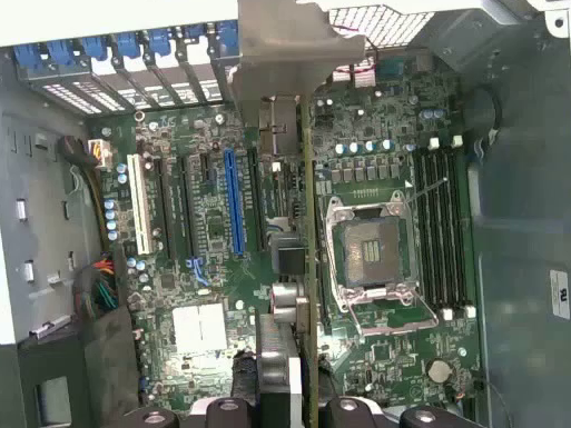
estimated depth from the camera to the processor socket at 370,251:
39.1 cm
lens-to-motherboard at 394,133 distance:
39.5 cm
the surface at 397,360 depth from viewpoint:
39.5 cm
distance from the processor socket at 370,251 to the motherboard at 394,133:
10.6 cm
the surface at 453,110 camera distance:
39.7 cm
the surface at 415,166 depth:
39.5 cm
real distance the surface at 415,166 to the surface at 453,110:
5.9 cm
